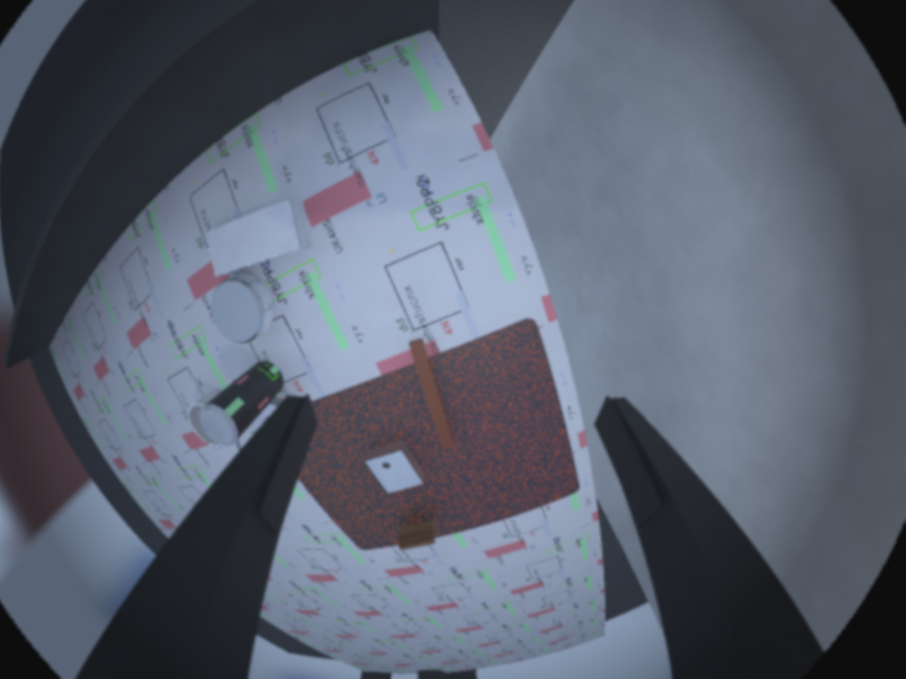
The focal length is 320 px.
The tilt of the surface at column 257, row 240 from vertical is 90 deg.
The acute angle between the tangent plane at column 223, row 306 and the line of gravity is 90 deg.
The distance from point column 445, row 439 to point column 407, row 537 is 21.5 centimeters.
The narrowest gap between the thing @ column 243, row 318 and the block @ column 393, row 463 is 22.0 centimeters.
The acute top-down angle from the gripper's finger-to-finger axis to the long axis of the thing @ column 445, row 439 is 74 deg.
